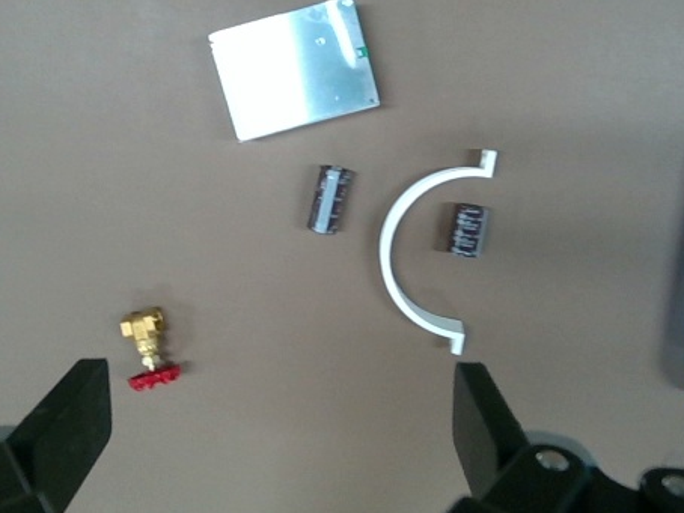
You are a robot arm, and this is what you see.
| fingertip-to-white curved bracket at 449,328 lateral offset | right 13.6 centimeters |
| viewer distance to the white curved bracket at 449,328 | 56.2 centimeters |
